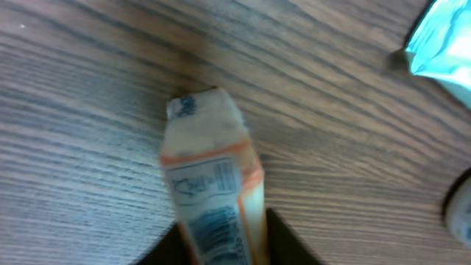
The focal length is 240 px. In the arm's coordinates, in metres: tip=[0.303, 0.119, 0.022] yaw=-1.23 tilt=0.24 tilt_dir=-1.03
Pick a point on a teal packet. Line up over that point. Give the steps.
Teal packet: at (438, 45)
Where the gripper would land: (220, 179)
Offset right in the image ≈ 0.096 m
Offset up in the image ≈ 0.064 m
Image right, in the arm's axes = (cos(yaw), sin(yaw)) = (cos(-1.23), sin(-1.23)) = (0.334, -0.942)
Image up, in the arm's axes = (-sin(yaw), cos(yaw)) = (0.942, 0.334)
Move = offset right × image right + offset up × image up = 0.096 × (0.334, -0.942) + 0.064 × (0.942, 0.334) = (0.092, -0.069) m
New position = tip + move = (0.303, 0.119) + (0.092, -0.069) = (0.395, 0.050) m
Length of the move = √(0.092² + (-0.069)²) = 0.115 m
Lined up already (within 0.02 m)? 0.115 ≥ 0.02, so no
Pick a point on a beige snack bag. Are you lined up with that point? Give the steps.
Beige snack bag: at (210, 162)
Where the gripper would land: (220, 179)
Offset right in the image ≈ -0.010 m
Offset up in the image ≈ 0.037 m
Image right, in the arm's axes = (cos(yaw), sin(yaw)) = (cos(-1.23), sin(-1.23)) = (0.334, -0.942)
Image up, in the arm's axes = (-sin(yaw), cos(yaw)) = (0.942, 0.334)
Move = offset right × image right + offset up × image up = -0.010 × (0.334, -0.942) + 0.037 × (0.942, 0.334) = (0.032, 0.022) m
New position = tip + move = (0.303, 0.119) + (0.032, 0.022) = (0.335, 0.141) m
Length of the move = √(0.032² + 0.022²) = 0.039 m
Lined up (within 0.02 m)? 0.039 ≥ 0.02, so no
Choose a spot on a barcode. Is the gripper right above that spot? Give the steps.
Barcode: at (213, 227)
Where the gripper would land: (220, 179)
Offset right in the image ≈ -0.011 m
Offset up in the image ≈ 0.020 m, after correcting for the viewing angle (in raw pixels, the point is below the landing spot)
Image right, in the arm's axes = (cos(yaw), sin(yaw)) = (cos(-1.23), sin(-1.23)) = (0.334, -0.942)
Image up, in the arm's axes = (-sin(yaw), cos(yaw)) = (0.942, 0.334)
Move = offset right × image right + offset up × image up = -0.011 × (0.334, -0.942) + 0.020 × (0.942, 0.334) = (0.015, 0.017) m
New position = tip + move = (0.303, 0.119) + (0.015, 0.017) = (0.318, 0.136) m
Length of the move = √(0.015² + 0.017²) = 0.023 m
Lined up (within 0.02 m)? 0.023 ≥ 0.02, so no
